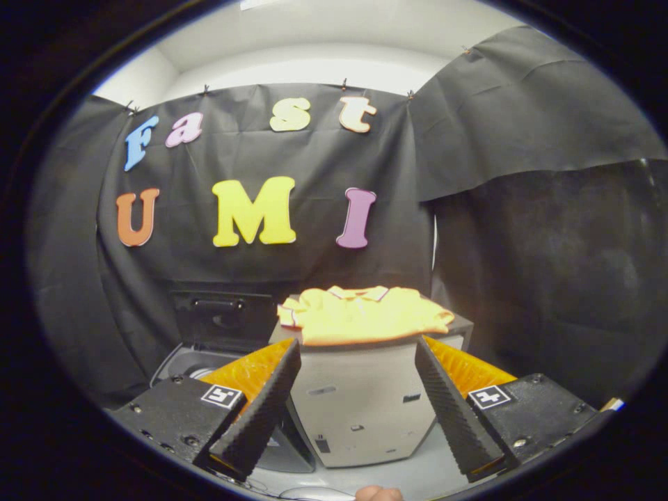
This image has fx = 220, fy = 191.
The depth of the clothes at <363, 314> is 43 cm.
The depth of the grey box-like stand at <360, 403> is 37 cm.
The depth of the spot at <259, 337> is 63 cm.
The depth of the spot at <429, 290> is 97 cm.
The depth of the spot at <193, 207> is 85 cm.
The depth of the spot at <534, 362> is 40 cm.
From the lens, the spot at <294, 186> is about 90 cm away.
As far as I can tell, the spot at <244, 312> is 61 cm from the camera.
